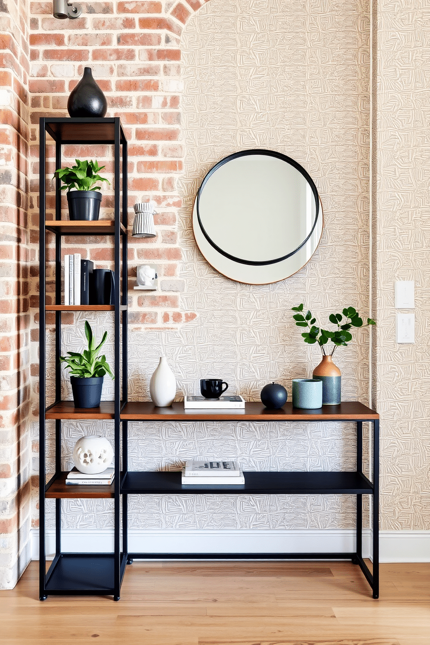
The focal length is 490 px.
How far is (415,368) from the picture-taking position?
2.26m

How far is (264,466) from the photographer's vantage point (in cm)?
233

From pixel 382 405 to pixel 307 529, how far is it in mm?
685

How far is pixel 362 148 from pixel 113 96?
1.18 metres

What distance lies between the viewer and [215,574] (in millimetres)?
2164

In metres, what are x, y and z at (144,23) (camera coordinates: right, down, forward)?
(-0.33, -1.37, 2.26)

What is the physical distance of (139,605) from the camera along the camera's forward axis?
1.92 metres

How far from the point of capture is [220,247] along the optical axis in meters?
2.29

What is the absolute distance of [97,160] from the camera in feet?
7.48

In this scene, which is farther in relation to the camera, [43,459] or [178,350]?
[178,350]

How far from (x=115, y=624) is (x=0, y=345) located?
116 cm

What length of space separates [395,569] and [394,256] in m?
1.41

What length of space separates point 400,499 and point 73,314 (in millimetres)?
1741

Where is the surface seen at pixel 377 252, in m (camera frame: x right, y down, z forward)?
(0.74, -0.32, 2.24)

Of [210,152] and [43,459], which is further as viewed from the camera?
[210,152]

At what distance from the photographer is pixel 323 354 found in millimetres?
2219

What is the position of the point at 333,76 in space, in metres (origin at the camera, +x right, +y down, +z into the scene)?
(0.55, -1.14, 2.29)

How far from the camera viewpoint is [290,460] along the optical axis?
7.64 feet

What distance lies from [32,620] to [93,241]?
1560mm

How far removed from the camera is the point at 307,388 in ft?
6.81
